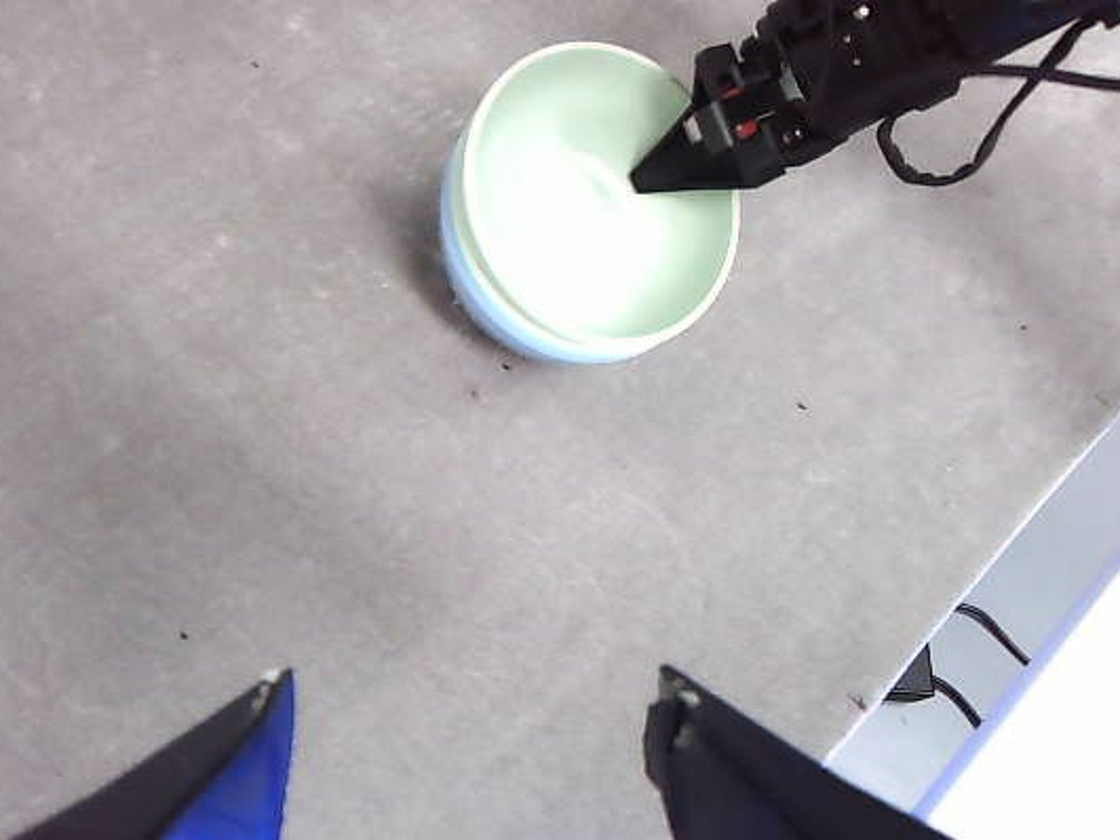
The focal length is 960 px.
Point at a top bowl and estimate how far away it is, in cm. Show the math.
Pixel: (606, 264)
Endpoints: (518, 64), (658, 343)
Size in the image = sqrt((658 - 518)**2 + (343 - 64)**2) = 312 px
Real size ~ 14.5 cm
Distance = focal length * real size / size in the image = 960 * 14.5 / 312 = 44.6 cm
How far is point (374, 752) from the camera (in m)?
0.443
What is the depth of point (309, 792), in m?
0.434
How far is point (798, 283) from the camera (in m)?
0.566
